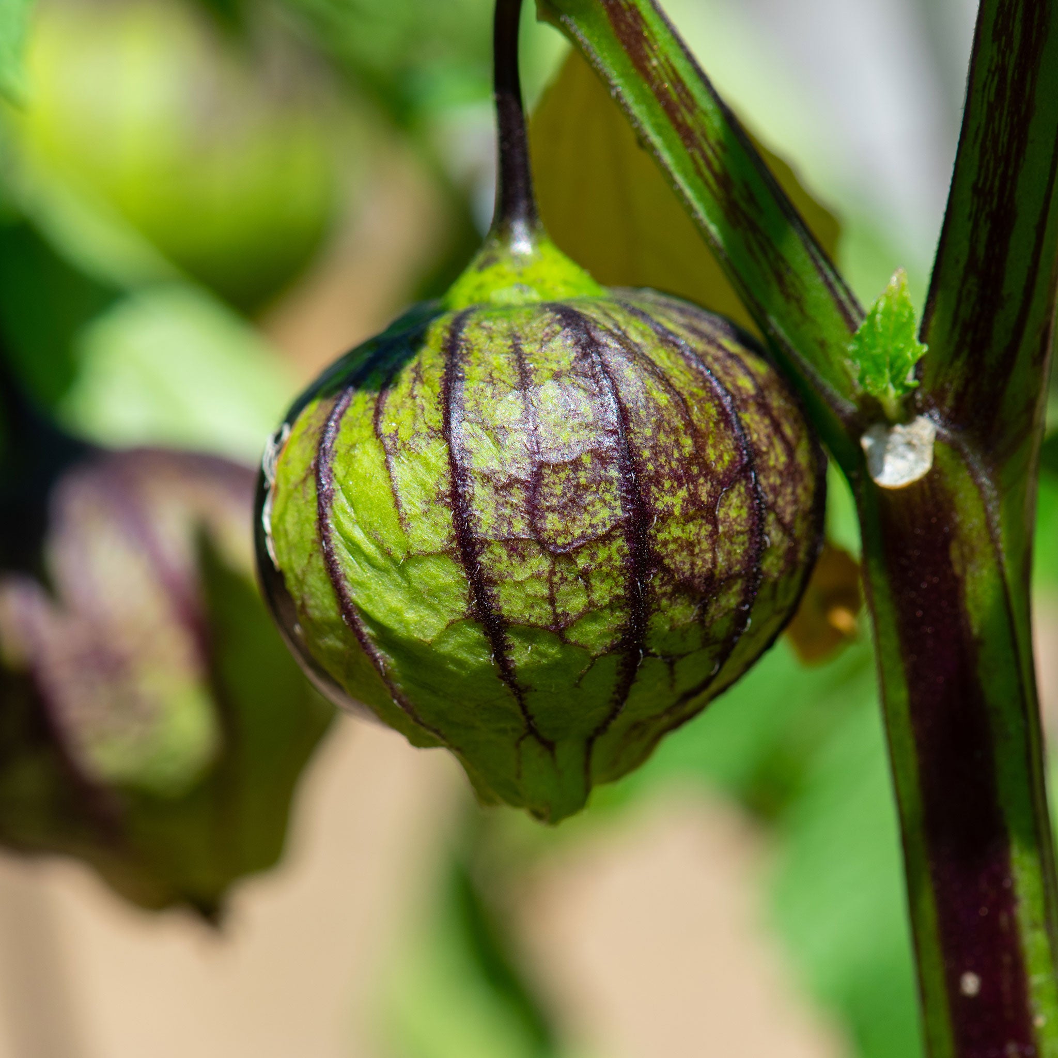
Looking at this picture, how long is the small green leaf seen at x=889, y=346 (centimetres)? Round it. 1
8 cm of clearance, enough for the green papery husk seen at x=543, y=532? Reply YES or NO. YES.
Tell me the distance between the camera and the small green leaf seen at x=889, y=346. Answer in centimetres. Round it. 15
